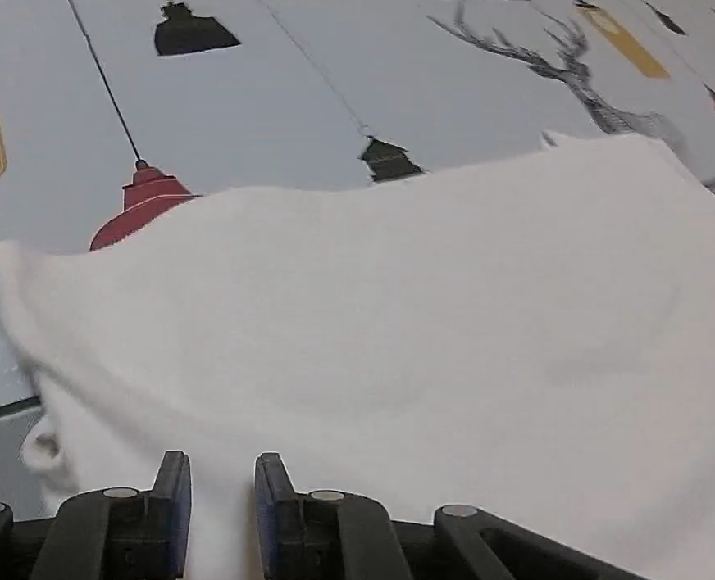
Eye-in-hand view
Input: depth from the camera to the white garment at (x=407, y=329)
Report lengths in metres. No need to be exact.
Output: In camera coordinates, the white garment at (x=407, y=329) has a depth of 0.26m.
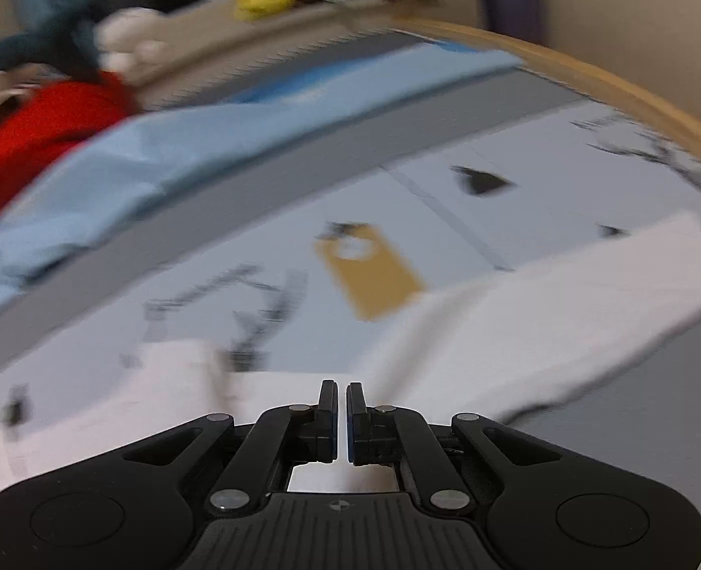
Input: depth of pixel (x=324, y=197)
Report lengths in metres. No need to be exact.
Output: In camera coordinates, pixel (x=324, y=197) has a depth of 0.42m.
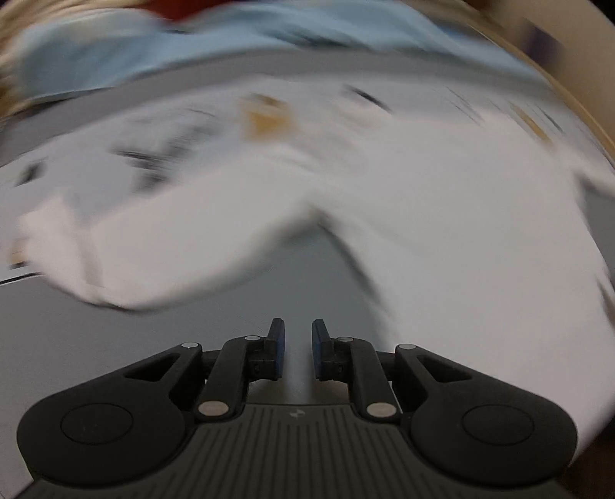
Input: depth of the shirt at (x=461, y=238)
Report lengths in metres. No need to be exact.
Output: In camera coordinates, the shirt at (x=461, y=238) has a depth of 0.31m.
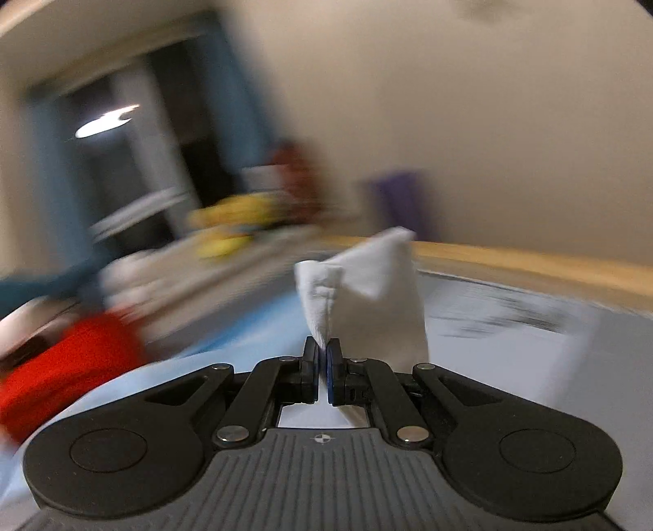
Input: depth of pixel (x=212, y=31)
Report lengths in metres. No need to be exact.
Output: In camera coordinates, pixel (x=212, y=31) has a depth of 1.54m.
